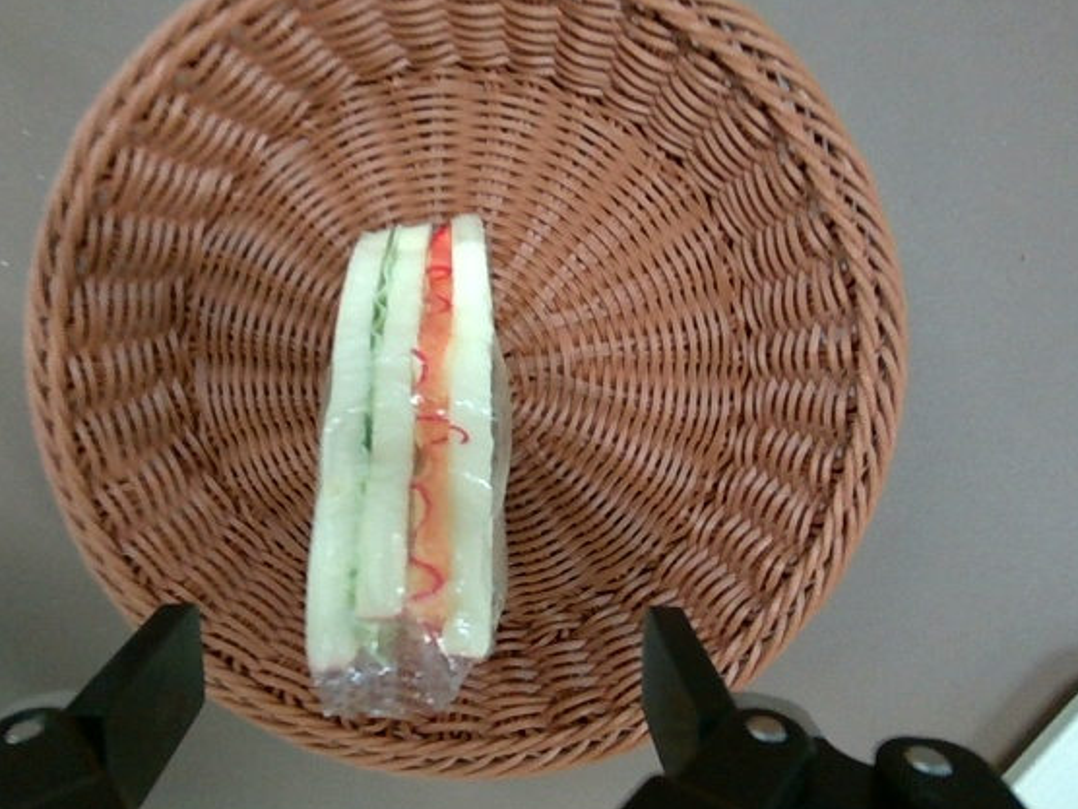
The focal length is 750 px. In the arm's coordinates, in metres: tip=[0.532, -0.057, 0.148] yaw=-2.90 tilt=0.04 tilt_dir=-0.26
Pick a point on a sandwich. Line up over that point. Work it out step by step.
Sandwich: pixel (410, 464)
Going straight down, the gripper lands at: (441, 562)
Gap right in the picture ≈ -0.009 m
Gap up in the picture ≈ 0.022 m
Picture right, in the arm's axes = (cos(yaw), sin(yaw)) = (cos(-2.90), sin(-2.90)) = (-0.971, -0.239)
Picture up, in the arm's axes = (-sin(yaw), cos(yaw)) = (0.239, -0.971)
Move = gap right * picture right + gap up * picture up = -0.009 * (-0.971, -0.239) + 0.022 * (0.239, -0.971) = (0.014, -0.019) m
Target = tip + move = (0.532, -0.057) + (0.014, -0.019) = (0.546, -0.076) m
Distance to move = sqrt(0.014^2 + (-0.019)^2) = 0.024 m
Lined up before moving (within 0.02 m)? 0.024 >= 0.02, so no
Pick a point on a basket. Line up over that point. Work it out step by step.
Basket: pixel (695, 290)
Going straight down, the gripper lands at: (441, 562)
Gap right in the picture ≈ 0.086 m
Gap up in the picture ≈ 0.066 m
Picture right, in the arm's axes = (cos(yaw), sin(yaw)) = (cos(-2.90), sin(-2.90)) = (-0.971, -0.239)
Picture up, in the arm's axes = (-sin(yaw), cos(yaw)) = (0.239, -0.971)
Move = gap right * picture right + gap up * picture up = 0.086 * (-0.971, -0.239) + 0.066 * (0.239, -0.971) = (-0.068, -0.085) m
Target = tip + move = (0.532, -0.057) + (-0.068, -0.085) = (0.464, -0.142) m
Distance to move = sqrt((-0.068)^2 + (-0.085)^2) = 0.109 m
Lined up before moving (within 0.02 m)? 0.109 >= 0.02, so no
